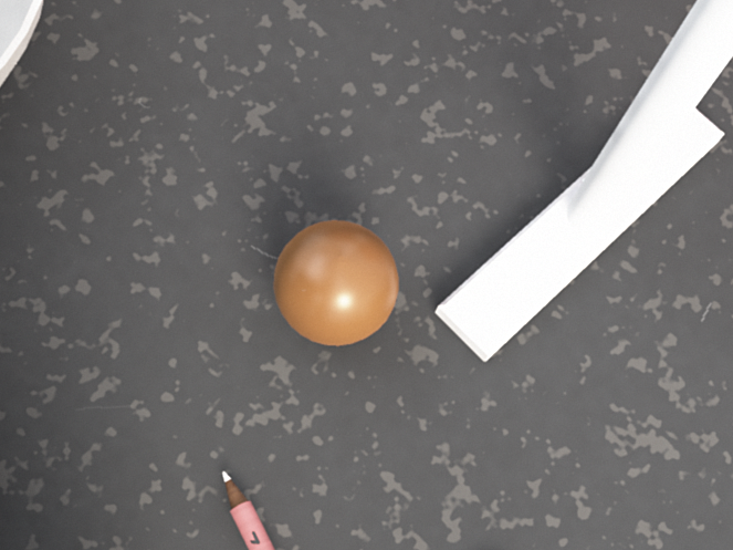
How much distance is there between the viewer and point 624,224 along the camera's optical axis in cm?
55.1

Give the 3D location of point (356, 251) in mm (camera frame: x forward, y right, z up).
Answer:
(488, -4, 9)

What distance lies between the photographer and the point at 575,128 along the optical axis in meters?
0.579

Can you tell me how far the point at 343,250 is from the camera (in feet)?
1.599

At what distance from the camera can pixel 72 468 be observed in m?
0.495

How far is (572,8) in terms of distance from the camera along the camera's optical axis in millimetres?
604

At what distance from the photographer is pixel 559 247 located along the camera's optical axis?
54.2 centimetres

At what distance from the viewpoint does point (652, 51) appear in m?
0.600

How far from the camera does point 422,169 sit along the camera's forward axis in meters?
0.562

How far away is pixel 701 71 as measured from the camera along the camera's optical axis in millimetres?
419

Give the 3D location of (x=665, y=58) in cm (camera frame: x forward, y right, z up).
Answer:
(43.0, 10.3, 7.5)

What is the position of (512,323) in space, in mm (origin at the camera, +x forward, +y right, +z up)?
(527, 62, -21)

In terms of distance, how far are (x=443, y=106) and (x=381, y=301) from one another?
125mm
